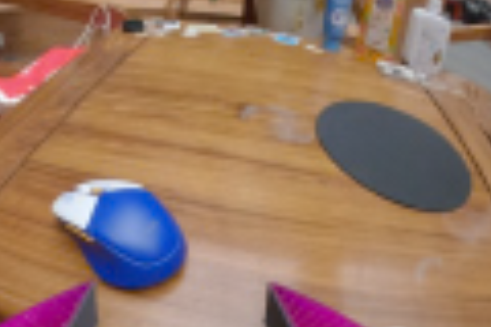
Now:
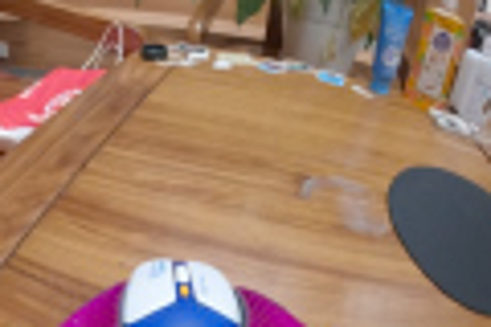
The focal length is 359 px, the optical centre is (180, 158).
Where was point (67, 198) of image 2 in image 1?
[65, 124]
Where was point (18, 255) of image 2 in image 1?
[30, 159]
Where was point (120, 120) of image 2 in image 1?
[104, 74]
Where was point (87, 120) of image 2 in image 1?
[79, 76]
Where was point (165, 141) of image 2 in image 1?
[139, 86]
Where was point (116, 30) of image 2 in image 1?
[103, 13]
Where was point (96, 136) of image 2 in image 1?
[86, 86]
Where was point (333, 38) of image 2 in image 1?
[300, 9]
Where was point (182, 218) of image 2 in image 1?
[147, 132]
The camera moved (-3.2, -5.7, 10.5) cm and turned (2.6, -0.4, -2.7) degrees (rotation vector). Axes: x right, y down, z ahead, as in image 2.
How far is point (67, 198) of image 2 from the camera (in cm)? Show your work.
In image 1: (65, 124)
Lens distortion: too large to triangulate
Depth by eye ≈ 27.8 cm
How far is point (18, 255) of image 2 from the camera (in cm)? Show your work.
In image 1: (30, 159)
Lens distortion: too large to triangulate
Depth by eye ≈ 22.4 cm
